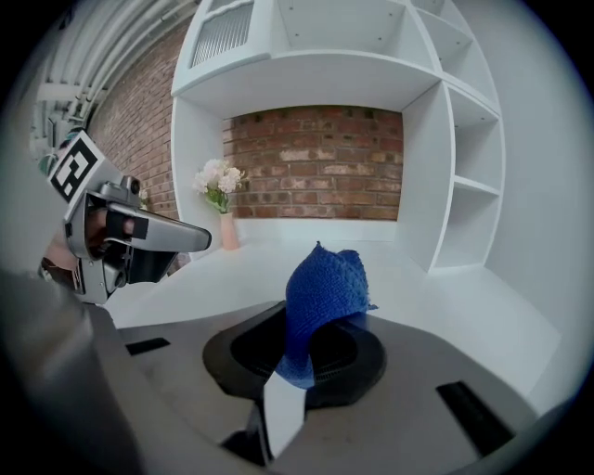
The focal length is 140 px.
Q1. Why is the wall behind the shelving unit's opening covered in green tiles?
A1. It isn't; it's reddish-brown brick.

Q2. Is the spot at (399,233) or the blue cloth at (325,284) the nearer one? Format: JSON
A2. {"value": "blue cloth at (325,284)"}

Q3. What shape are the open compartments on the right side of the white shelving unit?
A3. They are roughly rectangular.

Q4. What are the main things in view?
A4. Blue cloth, grippers, white shelving, flowers in a vase, brick wall.

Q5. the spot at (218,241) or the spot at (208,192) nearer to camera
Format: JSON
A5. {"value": "spot at (208,192)"}

